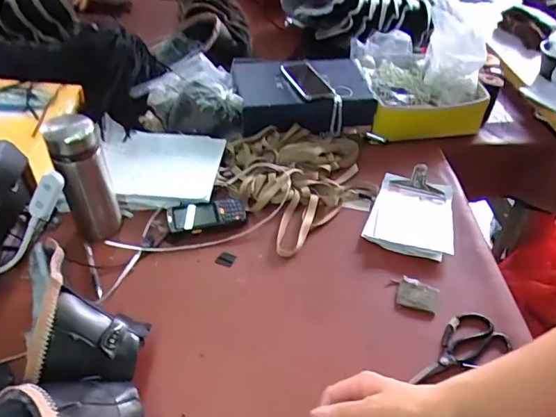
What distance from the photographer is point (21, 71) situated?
114.2 cm

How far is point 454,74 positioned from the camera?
1.280 meters

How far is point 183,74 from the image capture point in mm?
1256

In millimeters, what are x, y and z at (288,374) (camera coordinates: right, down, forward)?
(17, 264, 739)

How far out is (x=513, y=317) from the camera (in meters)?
0.760

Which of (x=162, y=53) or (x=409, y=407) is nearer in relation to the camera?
(x=409, y=407)

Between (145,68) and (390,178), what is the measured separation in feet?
2.142

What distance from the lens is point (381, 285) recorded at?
2.681ft

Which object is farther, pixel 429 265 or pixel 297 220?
pixel 297 220

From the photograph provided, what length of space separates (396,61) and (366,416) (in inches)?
54.81

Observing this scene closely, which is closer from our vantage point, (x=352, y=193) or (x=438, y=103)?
(x=352, y=193)

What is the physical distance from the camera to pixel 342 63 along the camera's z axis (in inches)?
53.99

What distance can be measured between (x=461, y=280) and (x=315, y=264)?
0.266m

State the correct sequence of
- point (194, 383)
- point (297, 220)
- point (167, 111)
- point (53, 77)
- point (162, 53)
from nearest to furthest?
point (194, 383)
point (297, 220)
point (53, 77)
point (167, 111)
point (162, 53)

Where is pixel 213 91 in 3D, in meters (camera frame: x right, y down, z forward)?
(-0.158, -0.290, 1.166)

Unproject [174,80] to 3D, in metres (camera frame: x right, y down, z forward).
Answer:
(-0.273, -0.342, 1.262)

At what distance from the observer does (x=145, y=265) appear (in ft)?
2.883

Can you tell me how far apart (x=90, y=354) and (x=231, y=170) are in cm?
53.8

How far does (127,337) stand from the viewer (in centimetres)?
67.6

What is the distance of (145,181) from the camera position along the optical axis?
1133 millimetres

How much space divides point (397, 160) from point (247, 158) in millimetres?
379

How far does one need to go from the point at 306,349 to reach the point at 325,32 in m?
1.666

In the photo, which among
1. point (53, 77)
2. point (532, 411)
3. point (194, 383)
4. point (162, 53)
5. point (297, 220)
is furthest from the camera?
point (162, 53)
